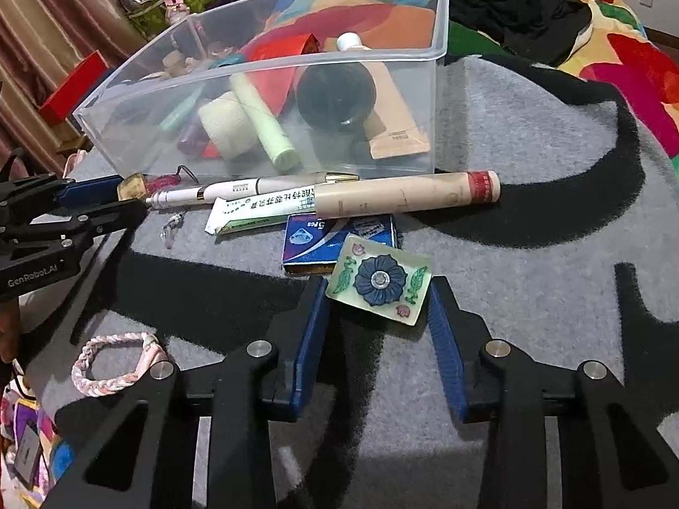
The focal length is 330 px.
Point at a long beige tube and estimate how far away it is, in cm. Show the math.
Position in the image: (423, 192)
Opposite edges: (315, 202), (499, 185)
Apparent span = √((499 - 315)² + (202 - 185)²) = 185 px
Actual span ≈ 8.2 cm
Distance from the camera = focal length × actual span / apparent span = 330 × 8.2 / 185 = 14.6 cm
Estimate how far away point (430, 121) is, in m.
0.132
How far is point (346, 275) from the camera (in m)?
0.120
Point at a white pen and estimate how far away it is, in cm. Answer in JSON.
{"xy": [246, 187], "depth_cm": 16.7}
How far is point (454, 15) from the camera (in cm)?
44.9
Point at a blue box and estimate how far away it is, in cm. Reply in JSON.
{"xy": [314, 242], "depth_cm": 13.9}
